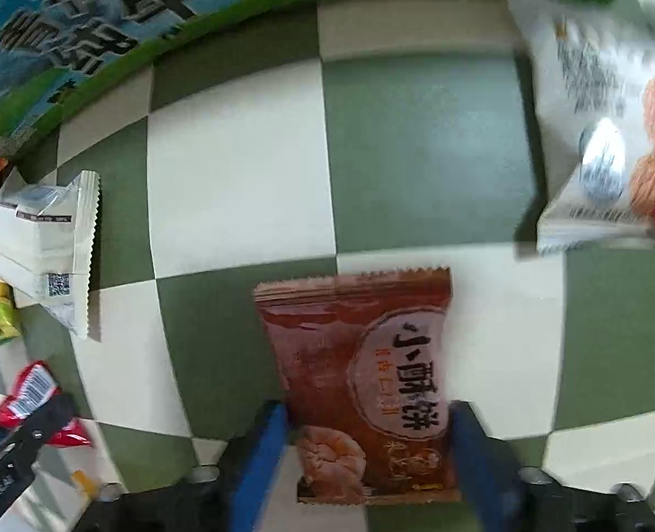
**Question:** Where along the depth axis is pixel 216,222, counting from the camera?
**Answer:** 114 millimeters.

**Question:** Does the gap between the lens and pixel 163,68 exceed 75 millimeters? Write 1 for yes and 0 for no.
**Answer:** 1

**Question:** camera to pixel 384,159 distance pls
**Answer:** 101 millimeters.

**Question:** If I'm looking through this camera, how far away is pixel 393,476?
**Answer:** 94 millimeters.

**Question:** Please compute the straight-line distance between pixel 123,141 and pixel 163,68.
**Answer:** 35 millimeters.

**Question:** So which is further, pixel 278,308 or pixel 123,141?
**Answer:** Pixel 123,141.

